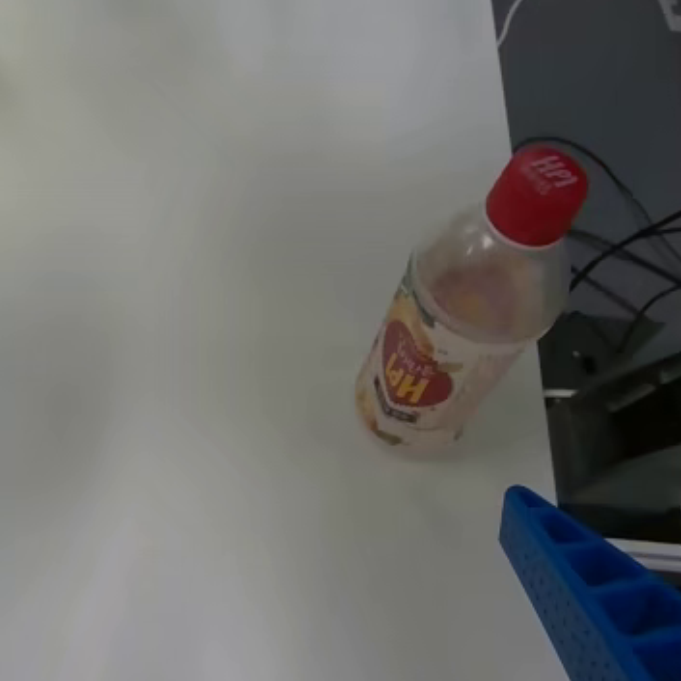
Suppose you set the red cap at [539, 195] and the bottle at [458, 315] one over the other. Which one could be fully concealed beneath the other, the red cap at [539, 195] or the bottle at [458, 315]? -> The red cap.
Which of the red cap at [539, 195] or the bottle at [458, 315] would a compact lightbox less easily hold for photographing? -> The bottle.
